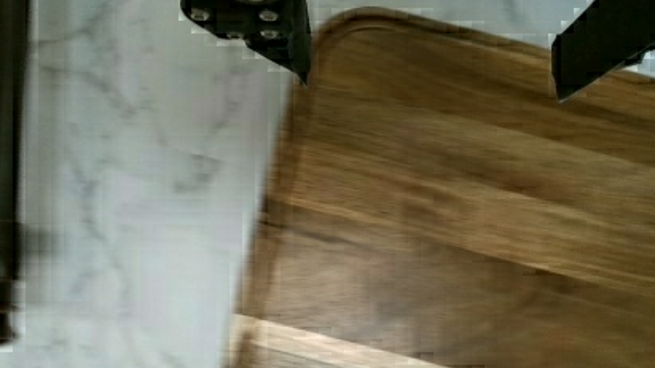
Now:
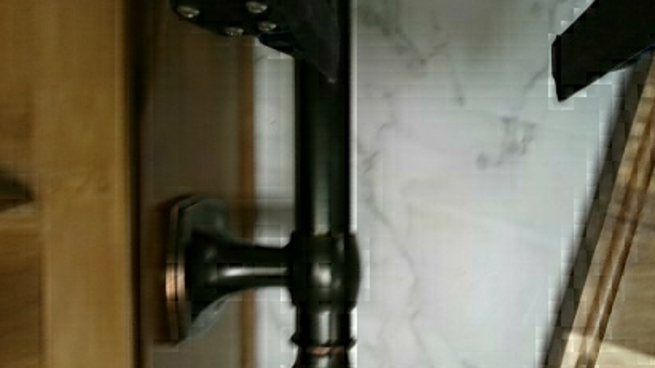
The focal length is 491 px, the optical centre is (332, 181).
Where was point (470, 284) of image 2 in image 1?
[169, 285]
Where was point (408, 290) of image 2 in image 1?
[119, 294]
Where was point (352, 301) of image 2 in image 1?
[17, 276]
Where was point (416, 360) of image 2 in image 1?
[124, 353]
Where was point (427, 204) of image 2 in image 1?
[136, 222]
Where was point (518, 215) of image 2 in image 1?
[206, 228]
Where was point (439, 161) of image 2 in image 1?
[145, 188]
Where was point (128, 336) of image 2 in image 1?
out of view
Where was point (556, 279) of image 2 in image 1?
[235, 275]
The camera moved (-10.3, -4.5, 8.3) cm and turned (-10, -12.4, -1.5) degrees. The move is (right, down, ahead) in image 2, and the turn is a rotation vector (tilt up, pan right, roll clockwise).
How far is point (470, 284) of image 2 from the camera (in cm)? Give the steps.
Same point in image 1: (169, 285)
Lens distortion: small
With the camera's turn undone = (169, 285) rotated by (10, 12.4, 1.5) degrees = (282, 192)
Shift in x = 282 - 470 = -188 px
Pixels from centre = 282 - 332 = -50 px
Depth = (focal length * move right - pixels from centre * move ahead) / shift = (491 * (-10.3) - (-50) * 8.3) / (-188) = (-5057.3 - (-415)) / (-188) = -4642.3 / (-188) = 24.7 cm
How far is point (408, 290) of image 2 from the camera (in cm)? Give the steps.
Same point in image 1: (119, 294)
Lens distortion: small
With the camera's turn undone = (119, 294) rotated by (10, 12.4, 1.5) degrees = (238, 198)
Shift in x = 238 - 408 = -170 px
Pixels from centre = 238 - 332 = -94 px
Depth = (focal length * move right - pixels from centre * move ahead) / shift = (491 * (-10.3) - (-94) * 8.3) / (-170) = (-5057.3 - (-780.2)) / (-170) = -4277.1 / (-170) = 25.2 cm
